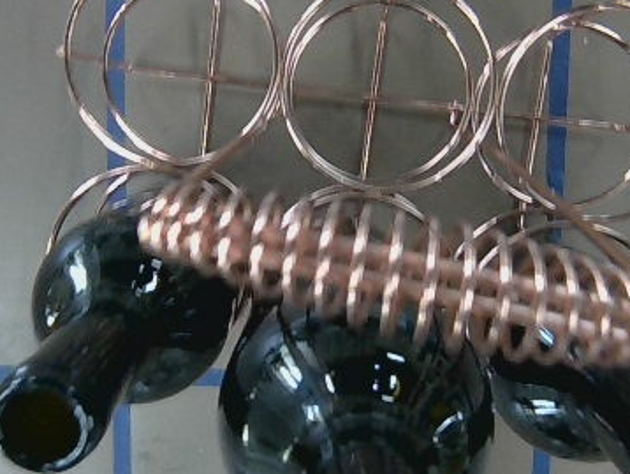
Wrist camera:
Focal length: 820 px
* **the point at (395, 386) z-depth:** 189 millimetres.
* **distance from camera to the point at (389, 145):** 447 millimetres.
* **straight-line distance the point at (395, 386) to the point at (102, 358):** 80 millimetres.
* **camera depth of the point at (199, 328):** 279 millimetres.
